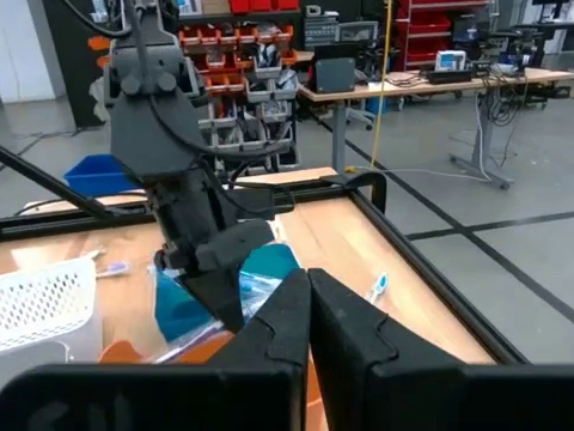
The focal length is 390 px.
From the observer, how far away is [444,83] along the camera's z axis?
2493 mm

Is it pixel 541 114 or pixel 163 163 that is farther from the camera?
pixel 541 114

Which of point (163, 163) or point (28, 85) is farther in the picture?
point (28, 85)

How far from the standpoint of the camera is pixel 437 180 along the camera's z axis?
10.109 feet

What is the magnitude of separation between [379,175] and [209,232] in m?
0.585

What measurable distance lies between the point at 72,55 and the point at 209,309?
4.378 metres

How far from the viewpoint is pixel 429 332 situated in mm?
486

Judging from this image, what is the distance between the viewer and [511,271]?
6.592ft

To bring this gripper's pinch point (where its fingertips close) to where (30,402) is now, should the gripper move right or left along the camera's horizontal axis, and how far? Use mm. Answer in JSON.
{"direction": "left", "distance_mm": 28}

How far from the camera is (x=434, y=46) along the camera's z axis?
4992mm

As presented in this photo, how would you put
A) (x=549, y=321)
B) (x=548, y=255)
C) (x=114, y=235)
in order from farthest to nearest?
(x=548, y=255), (x=549, y=321), (x=114, y=235)

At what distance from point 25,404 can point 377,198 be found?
858 millimetres

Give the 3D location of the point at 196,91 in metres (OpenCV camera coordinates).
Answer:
(-0.078, -0.106, 0.328)

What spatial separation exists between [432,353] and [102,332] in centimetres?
53.0

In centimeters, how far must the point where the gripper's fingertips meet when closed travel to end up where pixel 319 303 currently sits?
2.6

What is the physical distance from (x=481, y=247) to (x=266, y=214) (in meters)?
2.142

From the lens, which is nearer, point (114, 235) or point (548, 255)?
point (114, 235)

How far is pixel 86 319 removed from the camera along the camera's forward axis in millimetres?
402

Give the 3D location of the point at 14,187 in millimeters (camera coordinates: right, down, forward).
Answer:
(-2205, -228, 3010)

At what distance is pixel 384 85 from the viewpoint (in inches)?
96.17

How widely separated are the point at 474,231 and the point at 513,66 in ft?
4.425

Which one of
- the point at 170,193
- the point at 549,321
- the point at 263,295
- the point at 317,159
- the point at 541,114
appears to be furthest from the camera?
the point at 541,114

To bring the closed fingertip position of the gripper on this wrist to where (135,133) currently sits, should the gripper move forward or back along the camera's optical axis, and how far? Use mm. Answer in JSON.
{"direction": "forward", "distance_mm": 158}

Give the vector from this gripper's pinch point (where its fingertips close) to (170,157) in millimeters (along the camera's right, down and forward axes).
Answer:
(-88, -60, 163)

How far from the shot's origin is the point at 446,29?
490.8 cm

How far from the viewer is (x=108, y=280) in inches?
23.70

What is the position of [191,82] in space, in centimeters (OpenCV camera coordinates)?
(-8.3, -11.5, 33.2)
